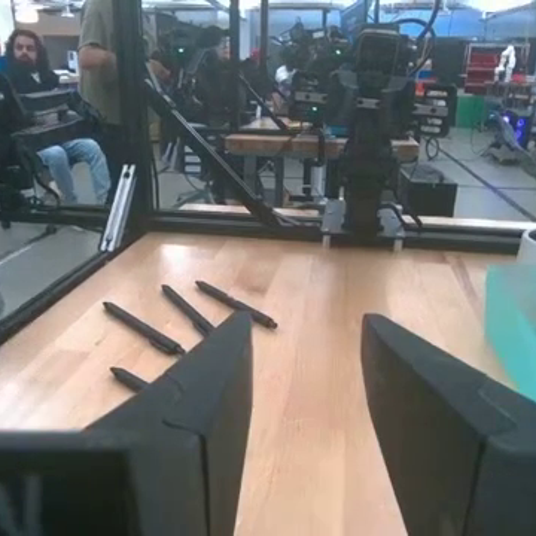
In gripper-forward terms, how far away is the pen at x=157, y=337 from the tips? -> Approximately 31.0 centimeters
State the lateral offset of the pen at x=157, y=337 with respect to the gripper tips. -> Left by 10.6 centimeters
